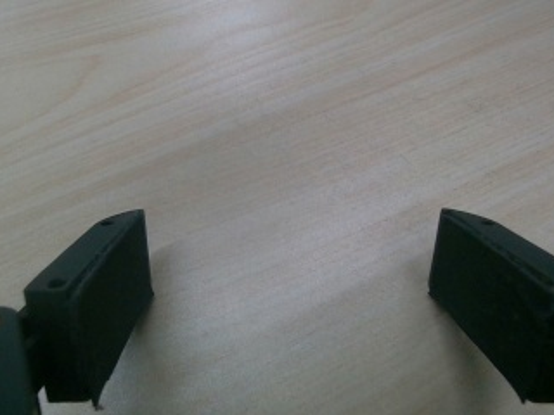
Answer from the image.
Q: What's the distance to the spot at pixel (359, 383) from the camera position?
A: 104 mm.
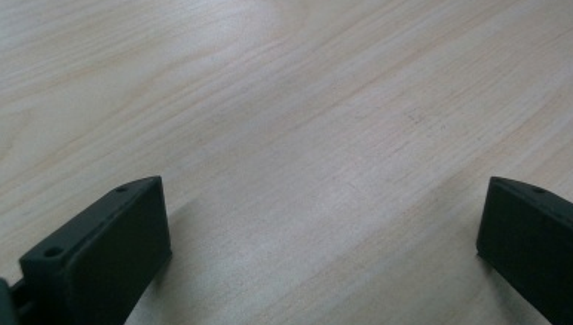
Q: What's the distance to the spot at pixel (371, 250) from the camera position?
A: 103 mm.
